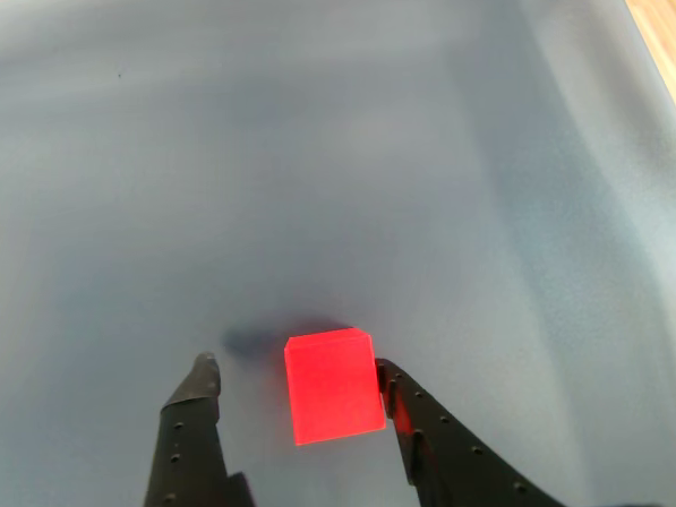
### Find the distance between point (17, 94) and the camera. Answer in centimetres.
15.0 cm

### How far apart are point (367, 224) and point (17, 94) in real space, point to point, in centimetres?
22.2 cm

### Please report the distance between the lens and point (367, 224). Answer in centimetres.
16.2 cm

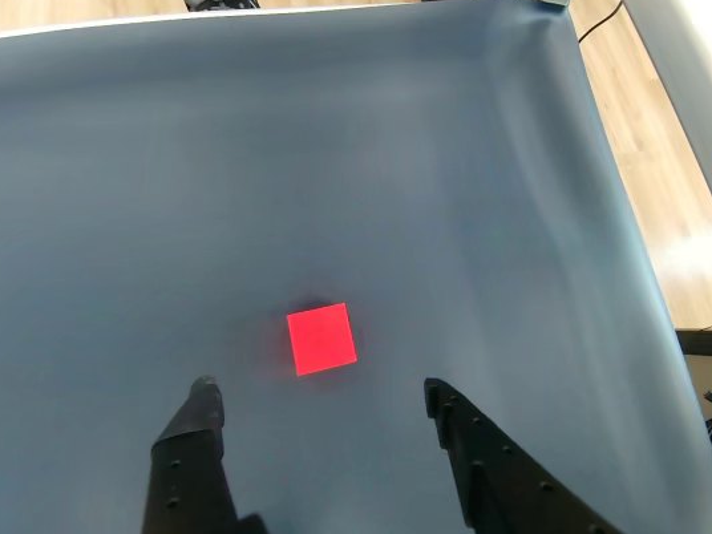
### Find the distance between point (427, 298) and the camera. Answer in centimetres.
19.7 cm

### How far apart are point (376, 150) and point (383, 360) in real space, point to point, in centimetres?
13.1 cm

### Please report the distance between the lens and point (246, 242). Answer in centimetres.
19.5 cm

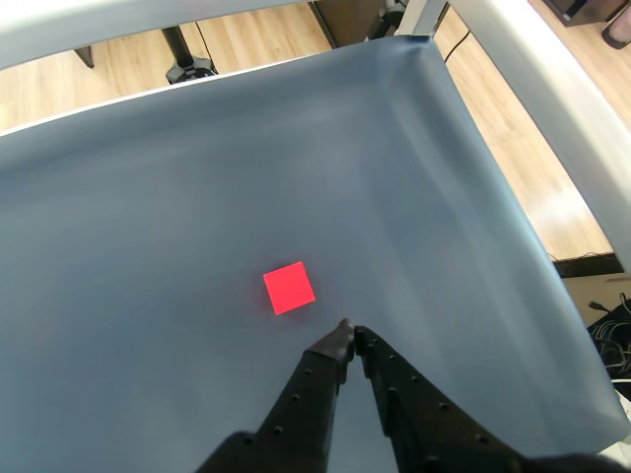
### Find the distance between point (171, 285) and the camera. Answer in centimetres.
17.8 cm

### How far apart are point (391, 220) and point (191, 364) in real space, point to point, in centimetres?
18.1 cm

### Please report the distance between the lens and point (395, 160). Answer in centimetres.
20.6 cm

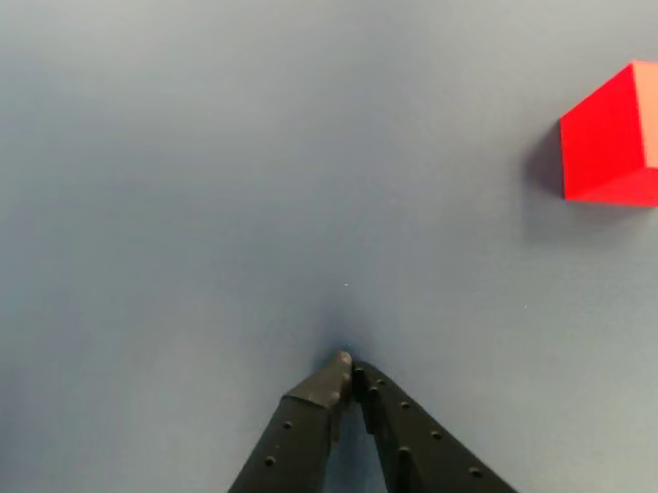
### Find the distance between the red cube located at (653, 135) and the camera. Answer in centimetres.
11.3 cm

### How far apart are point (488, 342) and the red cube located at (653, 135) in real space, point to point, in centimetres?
8.3 cm

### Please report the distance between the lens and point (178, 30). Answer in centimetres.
14.7 cm

